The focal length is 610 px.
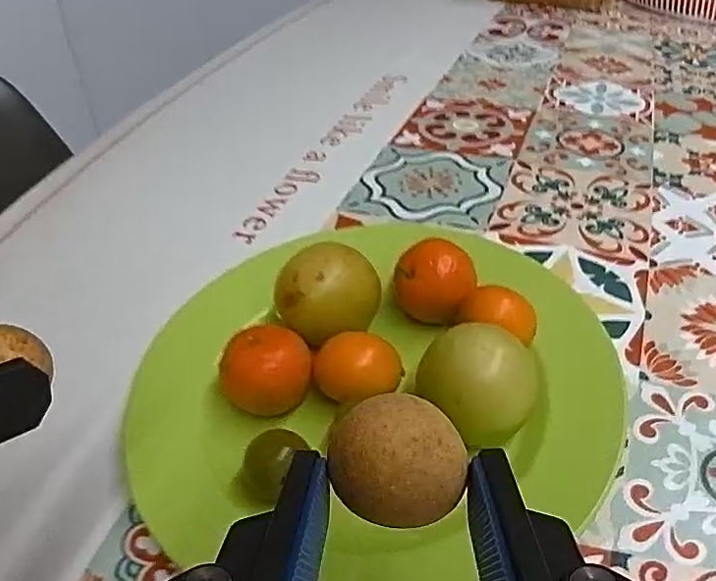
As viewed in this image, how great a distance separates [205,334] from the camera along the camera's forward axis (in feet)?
0.974

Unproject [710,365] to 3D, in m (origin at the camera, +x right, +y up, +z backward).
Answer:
(0.174, -0.037, -0.262)

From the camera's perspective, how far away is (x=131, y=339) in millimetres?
326

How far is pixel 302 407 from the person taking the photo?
26.8 cm

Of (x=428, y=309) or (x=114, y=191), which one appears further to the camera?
(x=114, y=191)

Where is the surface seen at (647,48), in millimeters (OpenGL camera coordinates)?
(323, 277, -590)

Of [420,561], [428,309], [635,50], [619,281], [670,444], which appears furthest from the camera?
[635,50]

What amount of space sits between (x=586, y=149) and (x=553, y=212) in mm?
93

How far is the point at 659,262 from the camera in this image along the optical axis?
1.056 feet

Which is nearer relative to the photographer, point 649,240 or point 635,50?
point 649,240

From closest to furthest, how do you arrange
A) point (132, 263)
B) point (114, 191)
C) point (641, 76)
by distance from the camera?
1. point (132, 263)
2. point (114, 191)
3. point (641, 76)

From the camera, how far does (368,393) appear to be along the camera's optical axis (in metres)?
0.248

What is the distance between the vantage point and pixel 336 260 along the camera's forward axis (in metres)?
0.273

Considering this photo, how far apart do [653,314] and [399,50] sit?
0.446 metres

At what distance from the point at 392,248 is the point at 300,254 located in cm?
6.6

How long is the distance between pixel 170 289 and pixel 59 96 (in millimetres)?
873

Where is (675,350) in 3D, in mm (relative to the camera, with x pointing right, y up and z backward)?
(157, -30, -271)

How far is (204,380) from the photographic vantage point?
0.919ft

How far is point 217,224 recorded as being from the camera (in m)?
0.402

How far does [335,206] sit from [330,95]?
19.1 cm

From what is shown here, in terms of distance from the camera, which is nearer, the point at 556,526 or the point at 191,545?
the point at 556,526

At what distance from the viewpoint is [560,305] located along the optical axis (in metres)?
0.278

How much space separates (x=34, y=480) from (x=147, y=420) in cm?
7.5
